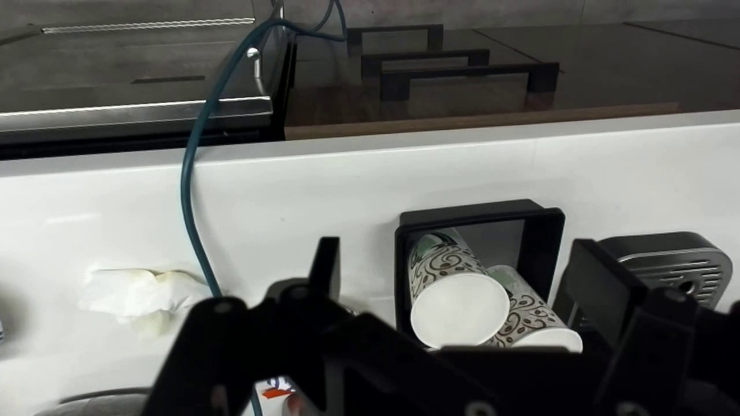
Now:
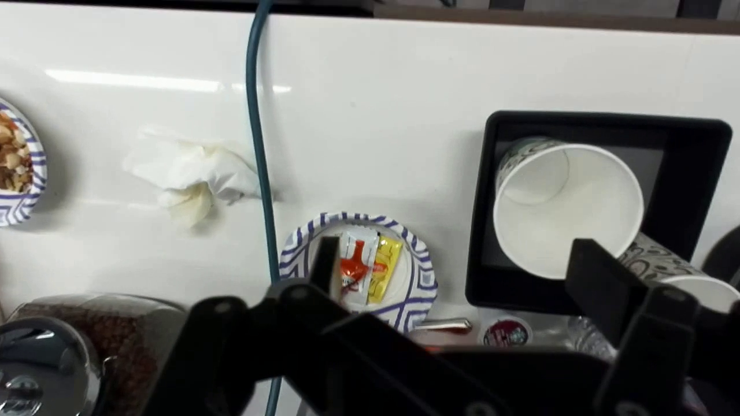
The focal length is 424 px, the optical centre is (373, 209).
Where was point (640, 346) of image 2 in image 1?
on the gripper
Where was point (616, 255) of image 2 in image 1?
[496, 330]
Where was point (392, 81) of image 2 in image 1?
[313, 198]
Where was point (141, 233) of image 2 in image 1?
[103, 345]
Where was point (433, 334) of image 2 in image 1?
hidden
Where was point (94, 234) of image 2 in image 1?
[55, 354]
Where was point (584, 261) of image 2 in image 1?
on the gripper
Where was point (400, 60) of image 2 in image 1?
[317, 182]
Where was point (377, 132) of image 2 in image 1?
[306, 234]
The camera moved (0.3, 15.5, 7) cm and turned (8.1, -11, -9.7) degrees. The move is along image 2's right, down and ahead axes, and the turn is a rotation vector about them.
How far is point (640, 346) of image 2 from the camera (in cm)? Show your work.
In image 1: it moves with the camera, so can't triangulate
Depth: about 8.8 cm
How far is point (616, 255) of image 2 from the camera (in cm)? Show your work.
In image 1: (496, 330)
Lens distortion: small
With the camera's turn undone = (496, 330) rotated by (-8.1, 11, 9.7) degrees = (569, 440)
Parallax in y = 440 - 255 = 185 px
Pixels from centre = 440 - 209 = 231 px
Depth = (focal length * move down - pixels from centre * move ahead) / parallax = (424 * 15.5 - 231 * 7) / 185 = (6572 - 1617) / 185 = 4955 / 185 = 26.8 cm
